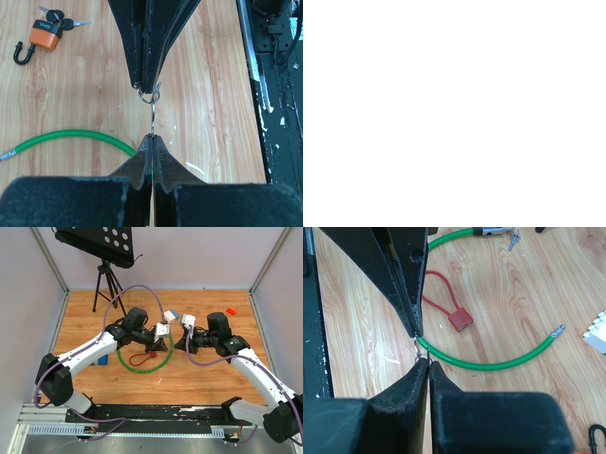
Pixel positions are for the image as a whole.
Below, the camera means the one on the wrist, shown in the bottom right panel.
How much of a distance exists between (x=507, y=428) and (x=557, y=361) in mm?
370

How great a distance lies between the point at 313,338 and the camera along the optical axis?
0.355m

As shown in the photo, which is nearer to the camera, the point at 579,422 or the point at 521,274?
the point at 579,422

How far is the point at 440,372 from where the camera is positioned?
116 mm

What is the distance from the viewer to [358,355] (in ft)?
1.151

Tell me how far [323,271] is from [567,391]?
1.672ft

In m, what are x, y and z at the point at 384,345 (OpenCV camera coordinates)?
(-0.126, 0.009, 0.357)

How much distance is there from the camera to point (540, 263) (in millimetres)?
410

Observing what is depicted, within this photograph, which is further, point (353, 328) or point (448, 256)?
point (448, 256)

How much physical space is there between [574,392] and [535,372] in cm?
6.7

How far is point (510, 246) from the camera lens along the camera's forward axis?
41.6cm

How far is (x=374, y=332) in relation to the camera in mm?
363

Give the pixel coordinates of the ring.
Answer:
(421, 353)

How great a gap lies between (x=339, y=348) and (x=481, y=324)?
0.262 metres

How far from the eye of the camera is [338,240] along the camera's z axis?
9.0 cm

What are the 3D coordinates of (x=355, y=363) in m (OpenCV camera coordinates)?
(-0.176, 0.041, 0.347)

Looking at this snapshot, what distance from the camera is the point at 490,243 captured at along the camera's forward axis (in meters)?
0.419

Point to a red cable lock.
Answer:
(459,318)

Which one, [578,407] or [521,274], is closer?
[578,407]
